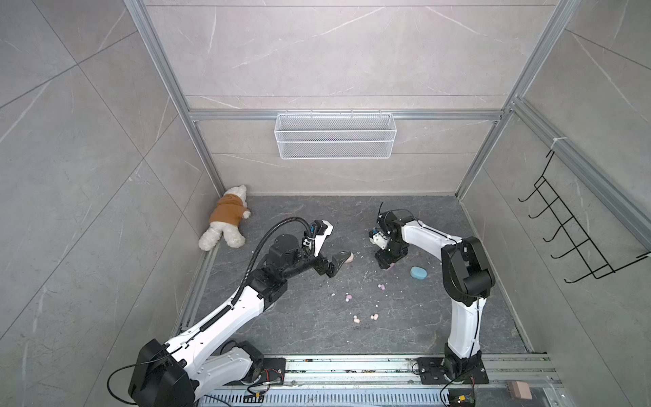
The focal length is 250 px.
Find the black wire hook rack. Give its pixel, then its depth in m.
(542, 185), 0.785 m
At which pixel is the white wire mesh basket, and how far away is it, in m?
(380, 129), 0.941 m
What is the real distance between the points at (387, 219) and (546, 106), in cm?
61.8
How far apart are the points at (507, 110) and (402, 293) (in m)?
0.78
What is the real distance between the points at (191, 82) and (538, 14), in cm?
111.4
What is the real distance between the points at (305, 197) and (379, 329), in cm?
68.5
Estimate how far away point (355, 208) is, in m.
1.18
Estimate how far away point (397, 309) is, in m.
0.88
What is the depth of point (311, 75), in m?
0.84
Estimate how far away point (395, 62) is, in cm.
81.0
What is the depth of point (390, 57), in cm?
79.8
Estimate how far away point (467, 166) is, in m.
1.15
